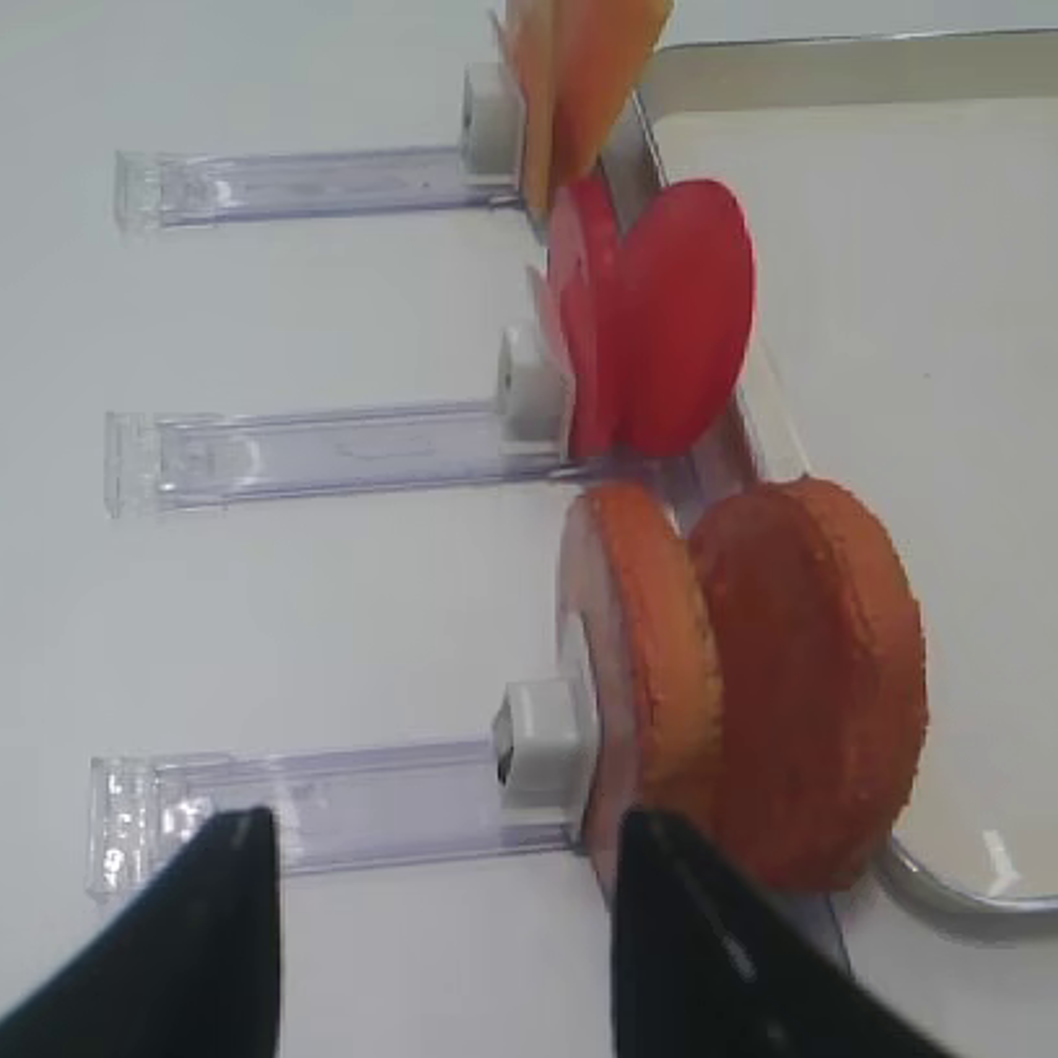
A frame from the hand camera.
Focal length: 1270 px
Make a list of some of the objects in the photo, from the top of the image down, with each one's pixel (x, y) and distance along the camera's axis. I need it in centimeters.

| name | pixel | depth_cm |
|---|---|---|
| orange disc | [522, 42] | 45.1 |
| orange disc | [602, 47] | 41.5 |
| red disc | [584, 232] | 37.0 |
| red disc | [685, 291] | 36.0 |
| orange disc | [634, 587] | 26.4 |
| orange disc | [812, 608] | 27.9 |

